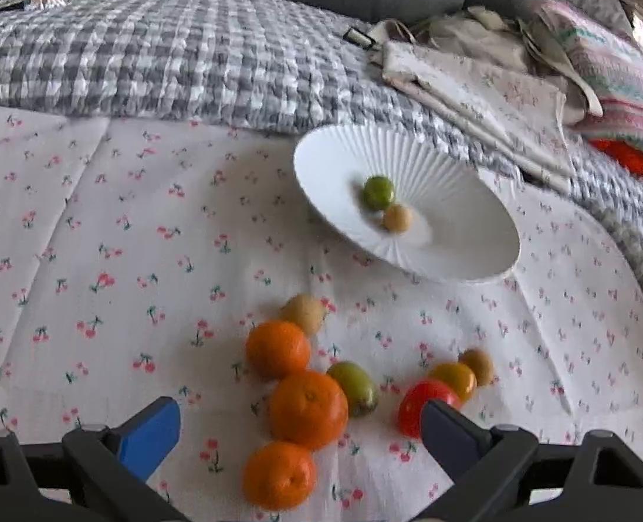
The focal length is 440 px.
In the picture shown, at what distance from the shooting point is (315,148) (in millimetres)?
386

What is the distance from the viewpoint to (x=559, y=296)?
1.327 feet

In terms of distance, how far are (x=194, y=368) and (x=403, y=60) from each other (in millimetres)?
514

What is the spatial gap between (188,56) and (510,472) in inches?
18.42

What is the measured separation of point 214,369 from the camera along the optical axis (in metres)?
0.247

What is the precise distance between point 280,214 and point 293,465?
0.215 meters

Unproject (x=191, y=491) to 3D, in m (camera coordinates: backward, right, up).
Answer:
(-0.192, -0.065, -0.116)

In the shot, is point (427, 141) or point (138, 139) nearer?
point (138, 139)

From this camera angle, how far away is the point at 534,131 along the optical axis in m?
0.589

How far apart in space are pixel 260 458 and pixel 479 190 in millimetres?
348

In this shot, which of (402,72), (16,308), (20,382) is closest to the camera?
(20,382)

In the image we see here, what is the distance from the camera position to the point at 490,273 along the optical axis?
1.091ft

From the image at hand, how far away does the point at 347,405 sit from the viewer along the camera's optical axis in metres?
0.239

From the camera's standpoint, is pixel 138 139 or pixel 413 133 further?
pixel 413 133

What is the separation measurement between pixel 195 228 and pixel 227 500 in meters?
0.203

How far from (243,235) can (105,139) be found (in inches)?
7.18

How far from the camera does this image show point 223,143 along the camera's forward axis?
40.9cm

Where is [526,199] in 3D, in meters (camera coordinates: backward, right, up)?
(-0.499, 0.255, 0.080)

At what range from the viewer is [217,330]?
0.875 feet

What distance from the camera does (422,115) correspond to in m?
0.503

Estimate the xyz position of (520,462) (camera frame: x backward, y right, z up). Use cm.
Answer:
(-7.6, 4.2, -4.0)

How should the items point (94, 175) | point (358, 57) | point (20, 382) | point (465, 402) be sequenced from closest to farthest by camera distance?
1. point (20, 382)
2. point (465, 402)
3. point (94, 175)
4. point (358, 57)

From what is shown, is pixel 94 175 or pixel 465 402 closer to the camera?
pixel 465 402
